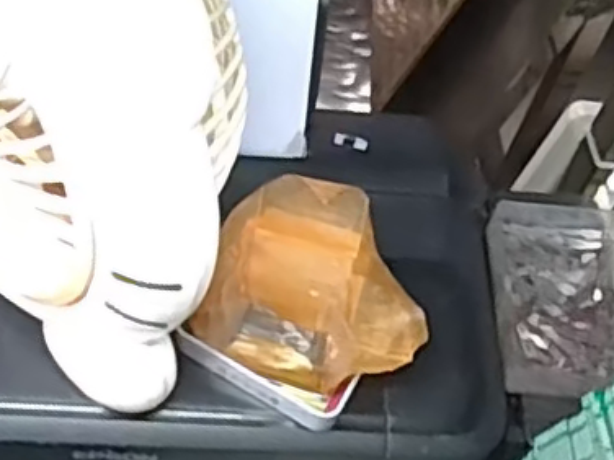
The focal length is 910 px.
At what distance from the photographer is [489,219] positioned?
564 mm

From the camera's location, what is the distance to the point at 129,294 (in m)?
0.367

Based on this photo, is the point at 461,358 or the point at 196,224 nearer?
the point at 196,224

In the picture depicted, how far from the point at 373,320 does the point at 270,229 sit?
7.1 centimetres

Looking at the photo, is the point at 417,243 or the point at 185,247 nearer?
the point at 185,247

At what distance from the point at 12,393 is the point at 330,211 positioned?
0.191 m

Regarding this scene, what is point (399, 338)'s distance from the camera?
18.40 inches

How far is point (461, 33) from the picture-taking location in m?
1.235

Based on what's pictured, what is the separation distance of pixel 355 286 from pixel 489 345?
90 mm

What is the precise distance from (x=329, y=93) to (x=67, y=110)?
1.090m

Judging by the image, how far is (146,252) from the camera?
35.3 cm

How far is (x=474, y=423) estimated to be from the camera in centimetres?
49.1

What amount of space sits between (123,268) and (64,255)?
0.033 metres

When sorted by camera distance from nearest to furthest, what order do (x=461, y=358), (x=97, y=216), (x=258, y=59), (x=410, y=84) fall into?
(x=97, y=216)
(x=461, y=358)
(x=258, y=59)
(x=410, y=84)

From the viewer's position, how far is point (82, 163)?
33.7 cm

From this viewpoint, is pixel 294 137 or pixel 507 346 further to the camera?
pixel 294 137

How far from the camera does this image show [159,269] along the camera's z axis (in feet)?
1.165

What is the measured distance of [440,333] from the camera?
1.670 feet

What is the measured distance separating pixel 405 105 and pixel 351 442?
2.936 feet

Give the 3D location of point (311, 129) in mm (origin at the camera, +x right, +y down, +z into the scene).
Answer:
(3, -66, 588)

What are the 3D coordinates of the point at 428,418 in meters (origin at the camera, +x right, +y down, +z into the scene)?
(0.063, 0.098, 0.487)

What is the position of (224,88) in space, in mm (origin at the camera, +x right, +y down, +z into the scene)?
(-35, -60, 379)

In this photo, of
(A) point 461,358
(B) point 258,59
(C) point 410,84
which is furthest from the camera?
(C) point 410,84
